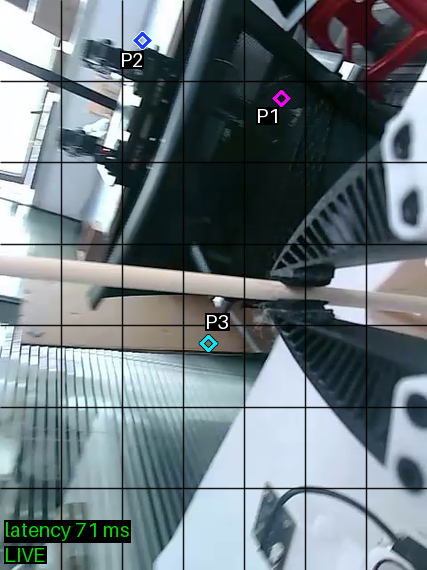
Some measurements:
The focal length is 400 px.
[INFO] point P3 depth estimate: 1200 mm
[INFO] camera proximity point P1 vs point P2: Point P1
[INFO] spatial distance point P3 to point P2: 1215 mm
